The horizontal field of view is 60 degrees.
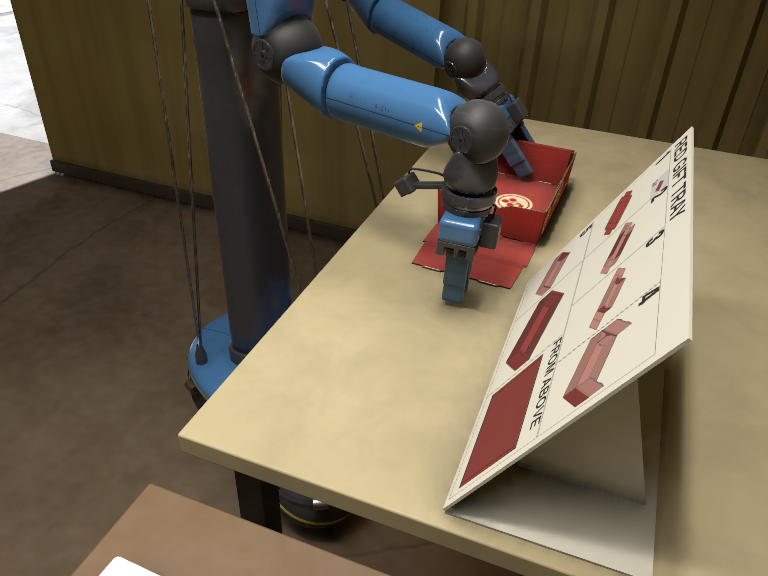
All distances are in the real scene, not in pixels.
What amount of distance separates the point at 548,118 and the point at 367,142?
60.5 centimetres

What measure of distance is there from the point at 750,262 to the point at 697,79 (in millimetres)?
1060

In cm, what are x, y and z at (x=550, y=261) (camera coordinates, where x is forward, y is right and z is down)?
(92.8, 23.1, -3.7)

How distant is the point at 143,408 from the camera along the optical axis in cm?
180.7

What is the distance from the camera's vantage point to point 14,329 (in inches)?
81.12

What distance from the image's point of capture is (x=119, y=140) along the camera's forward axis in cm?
271.2

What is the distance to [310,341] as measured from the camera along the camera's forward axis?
847 mm

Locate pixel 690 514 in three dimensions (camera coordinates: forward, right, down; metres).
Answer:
(0.651, 0.298, 0.220)

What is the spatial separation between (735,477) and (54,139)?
114.41 inches

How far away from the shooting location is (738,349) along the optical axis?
86.3cm

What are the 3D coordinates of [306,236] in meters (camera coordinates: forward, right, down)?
(2.576, -0.298, -0.198)

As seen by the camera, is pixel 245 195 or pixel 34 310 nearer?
pixel 245 195

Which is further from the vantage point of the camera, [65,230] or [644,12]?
[65,230]

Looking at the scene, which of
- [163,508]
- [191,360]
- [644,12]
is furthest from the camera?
[644,12]

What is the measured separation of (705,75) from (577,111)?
35.6 centimetres

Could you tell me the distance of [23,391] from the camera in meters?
1.844

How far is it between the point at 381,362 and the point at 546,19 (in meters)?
1.510

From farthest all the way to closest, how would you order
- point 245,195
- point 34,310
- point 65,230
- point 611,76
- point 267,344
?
point 65,230, point 34,310, point 611,76, point 245,195, point 267,344

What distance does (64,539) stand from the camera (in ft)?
4.843

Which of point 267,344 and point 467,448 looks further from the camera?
point 267,344

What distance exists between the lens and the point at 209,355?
1586 mm

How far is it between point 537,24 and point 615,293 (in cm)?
154.9

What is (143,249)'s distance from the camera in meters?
2.460
